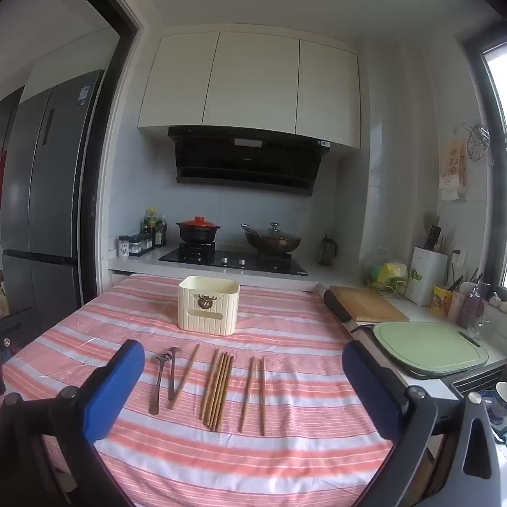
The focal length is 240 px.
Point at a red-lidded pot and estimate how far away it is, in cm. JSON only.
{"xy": [197, 231], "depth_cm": 127.1}
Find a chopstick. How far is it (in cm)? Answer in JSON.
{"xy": [184, 379], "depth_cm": 43.5}
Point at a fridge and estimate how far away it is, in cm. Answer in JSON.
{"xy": [52, 229], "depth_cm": 97.6}
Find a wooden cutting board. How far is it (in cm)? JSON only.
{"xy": [364, 305], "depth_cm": 75.5}
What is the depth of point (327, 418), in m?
0.358
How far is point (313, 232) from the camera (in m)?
1.594
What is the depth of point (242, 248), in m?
1.630
